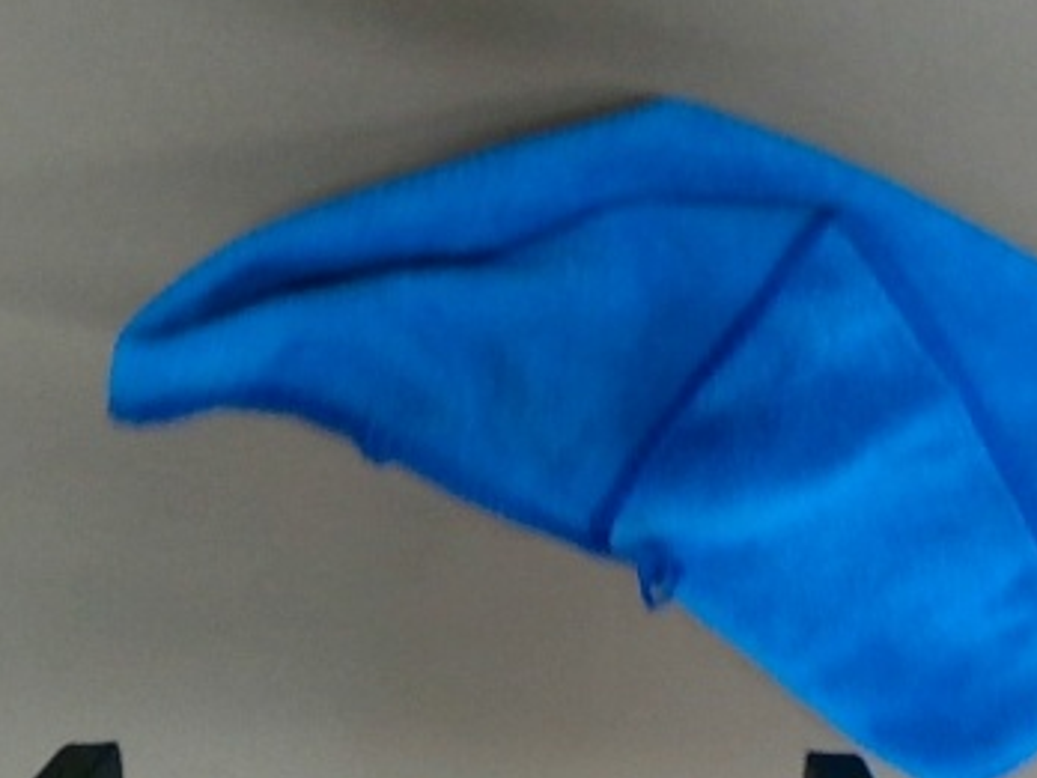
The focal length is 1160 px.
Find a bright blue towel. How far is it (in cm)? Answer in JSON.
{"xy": [666, 335], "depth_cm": 26.7}
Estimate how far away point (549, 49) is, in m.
0.255
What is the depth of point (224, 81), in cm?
25.5
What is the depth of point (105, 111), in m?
0.257
